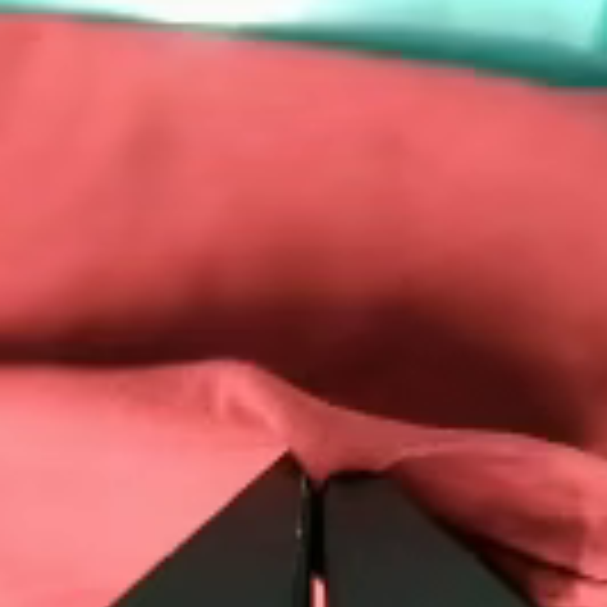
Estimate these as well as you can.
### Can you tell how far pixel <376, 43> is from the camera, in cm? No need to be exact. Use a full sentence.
Pixel <376, 43> appears at a camera distance of 23 cm.

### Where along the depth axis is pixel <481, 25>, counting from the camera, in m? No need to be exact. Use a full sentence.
Measured from the camera, pixel <481, 25> is 0.23 m away.

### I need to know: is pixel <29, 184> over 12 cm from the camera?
Yes

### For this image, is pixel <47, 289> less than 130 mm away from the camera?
No

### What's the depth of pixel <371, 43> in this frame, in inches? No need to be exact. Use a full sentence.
From the viewpoint of this photo, pixel <371, 43> is 9 in away.

